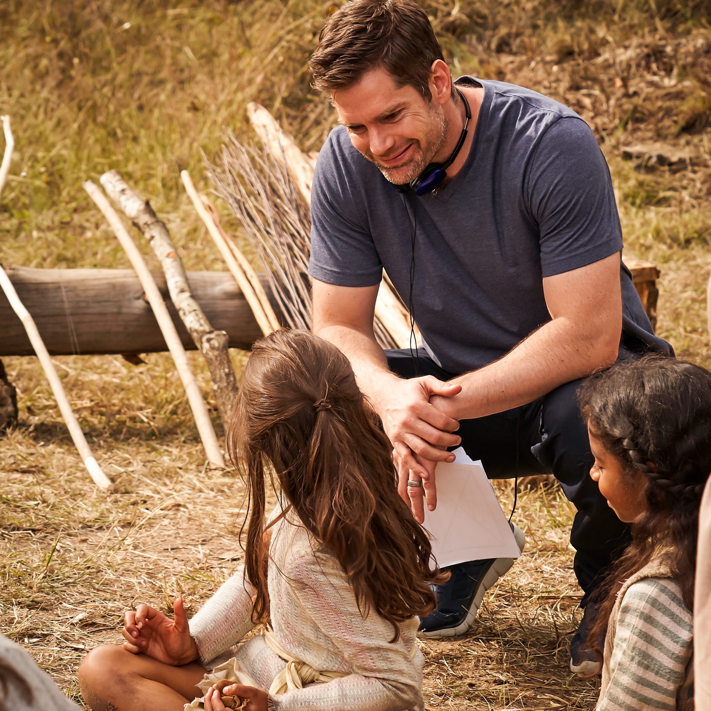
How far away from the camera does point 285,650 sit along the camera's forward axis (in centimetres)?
312

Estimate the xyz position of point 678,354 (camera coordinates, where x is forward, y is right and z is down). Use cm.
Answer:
(796, 163, 0)

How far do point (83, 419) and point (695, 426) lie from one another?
5.29 m

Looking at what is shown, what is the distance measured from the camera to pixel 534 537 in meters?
5.45

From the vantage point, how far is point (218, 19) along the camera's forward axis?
14.5m

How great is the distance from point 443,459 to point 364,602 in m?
0.90

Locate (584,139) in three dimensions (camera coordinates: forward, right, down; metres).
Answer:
(4.08, 0.59, -0.56)

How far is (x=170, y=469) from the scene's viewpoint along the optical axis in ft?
22.1

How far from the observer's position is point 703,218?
1082 cm

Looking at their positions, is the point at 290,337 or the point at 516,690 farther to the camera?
the point at 516,690

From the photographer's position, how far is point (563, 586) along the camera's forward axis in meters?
4.90

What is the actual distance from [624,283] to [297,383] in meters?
1.97

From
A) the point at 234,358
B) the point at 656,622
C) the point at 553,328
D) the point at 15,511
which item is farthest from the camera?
the point at 234,358

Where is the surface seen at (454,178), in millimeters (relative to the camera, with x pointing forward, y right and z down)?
(4336, 272, -486)

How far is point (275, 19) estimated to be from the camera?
14133mm

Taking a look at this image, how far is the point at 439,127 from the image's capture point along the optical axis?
13.6 ft

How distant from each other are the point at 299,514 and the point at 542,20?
1139cm

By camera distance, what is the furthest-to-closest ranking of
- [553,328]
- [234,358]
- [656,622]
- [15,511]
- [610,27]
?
[610,27], [234,358], [15,511], [553,328], [656,622]

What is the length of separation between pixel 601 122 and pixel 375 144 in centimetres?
879

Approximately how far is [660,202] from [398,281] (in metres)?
7.22

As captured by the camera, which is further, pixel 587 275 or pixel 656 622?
pixel 587 275

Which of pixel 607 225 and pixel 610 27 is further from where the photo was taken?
pixel 610 27

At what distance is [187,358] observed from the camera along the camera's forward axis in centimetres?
713
